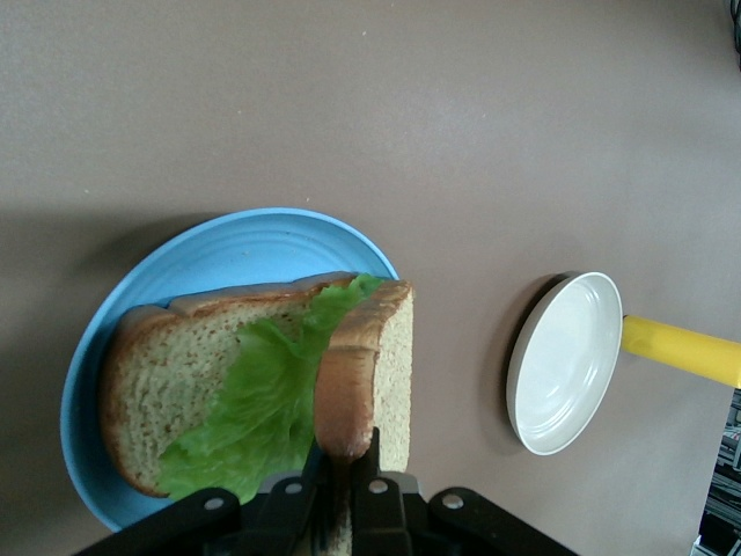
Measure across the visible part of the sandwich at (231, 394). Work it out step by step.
Actual span ≈ 15.0 cm
Edge pixels: (99, 414), (410, 369)
Span in pixels = √((410 − 99)² + (414 − 369)²) = 314 px
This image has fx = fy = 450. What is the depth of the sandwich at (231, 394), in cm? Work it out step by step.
Distance from the camera = focal length × actual span / span in pixels = 450 × 15.0 / 314 = 21.5 cm
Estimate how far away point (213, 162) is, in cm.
22.9
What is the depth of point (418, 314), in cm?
34.3
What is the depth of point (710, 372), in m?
0.47
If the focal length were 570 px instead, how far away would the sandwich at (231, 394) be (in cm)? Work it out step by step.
Distance from the camera = focal length × actual span / span in pixels = 570 × 15.0 / 314 = 27.2 cm
